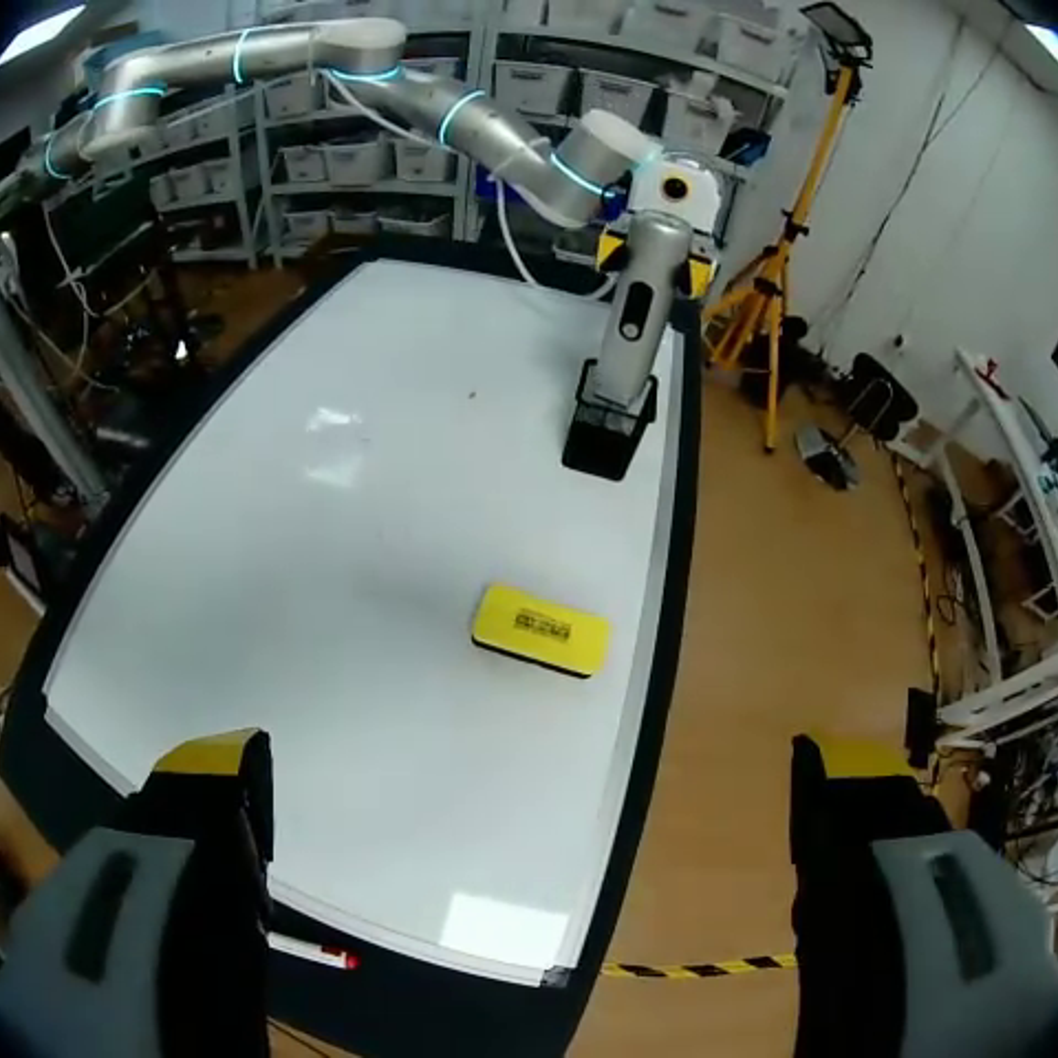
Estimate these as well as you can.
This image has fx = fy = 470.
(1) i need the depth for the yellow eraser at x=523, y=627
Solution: Looks like 37.6 cm.
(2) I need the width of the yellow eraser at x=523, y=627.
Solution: 5.4 cm or so.
